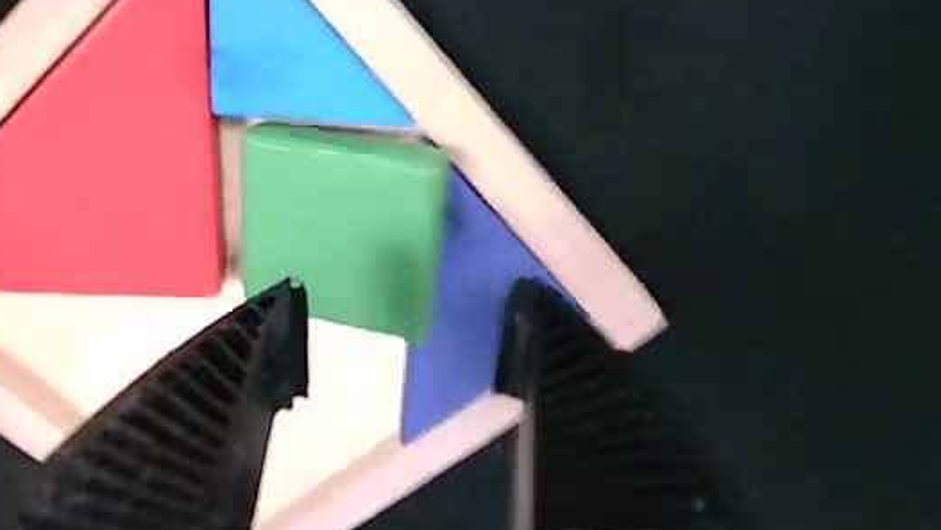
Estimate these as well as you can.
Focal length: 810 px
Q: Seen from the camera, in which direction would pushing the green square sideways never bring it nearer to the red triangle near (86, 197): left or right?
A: right
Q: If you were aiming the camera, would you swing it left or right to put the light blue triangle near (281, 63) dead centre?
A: left
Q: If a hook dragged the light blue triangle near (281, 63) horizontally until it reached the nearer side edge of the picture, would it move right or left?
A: left
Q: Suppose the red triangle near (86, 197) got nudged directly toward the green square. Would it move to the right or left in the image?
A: right
